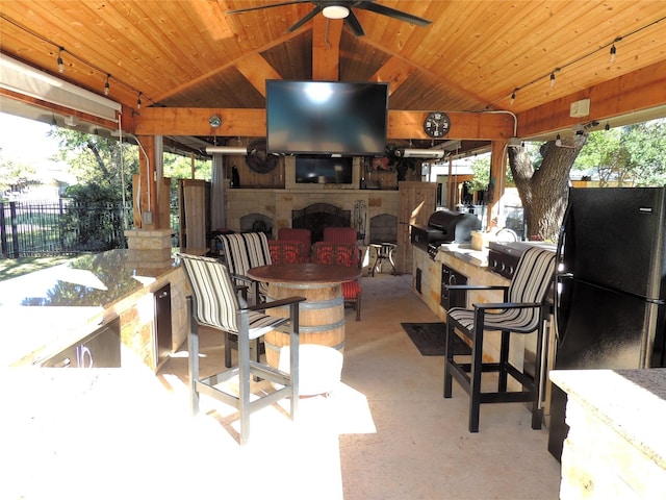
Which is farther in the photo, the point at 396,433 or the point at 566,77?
the point at 566,77

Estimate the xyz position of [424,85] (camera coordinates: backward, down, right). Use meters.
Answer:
(-5.59, -2.04, 1.13)

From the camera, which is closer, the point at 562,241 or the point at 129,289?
the point at 562,241

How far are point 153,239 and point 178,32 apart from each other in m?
1.90

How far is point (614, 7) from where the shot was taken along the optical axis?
2553 mm

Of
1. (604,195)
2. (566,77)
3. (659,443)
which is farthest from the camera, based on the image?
(566,77)

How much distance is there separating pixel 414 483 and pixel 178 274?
2722 mm

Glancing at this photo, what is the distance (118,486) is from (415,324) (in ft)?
14.3

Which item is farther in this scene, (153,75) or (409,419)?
(153,75)

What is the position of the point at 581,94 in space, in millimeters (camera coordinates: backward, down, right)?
(-3809, -1318, 2103)

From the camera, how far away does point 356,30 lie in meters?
3.12

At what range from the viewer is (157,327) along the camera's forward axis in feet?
11.6

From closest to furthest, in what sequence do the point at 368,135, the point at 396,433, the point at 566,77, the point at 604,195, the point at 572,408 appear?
the point at 572,408
the point at 604,195
the point at 396,433
the point at 566,77
the point at 368,135

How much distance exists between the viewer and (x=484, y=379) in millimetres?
3615

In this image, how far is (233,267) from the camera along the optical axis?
4.14m

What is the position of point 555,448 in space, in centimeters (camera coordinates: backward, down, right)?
(-251, 111, 124)

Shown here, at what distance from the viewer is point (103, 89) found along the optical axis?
3850 millimetres

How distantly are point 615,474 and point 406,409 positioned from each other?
208cm

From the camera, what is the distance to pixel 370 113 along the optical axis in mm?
4254

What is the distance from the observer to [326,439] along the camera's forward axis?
270cm

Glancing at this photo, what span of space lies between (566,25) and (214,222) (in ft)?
25.2

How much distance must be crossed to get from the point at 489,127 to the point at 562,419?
347cm

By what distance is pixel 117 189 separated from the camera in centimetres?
1139
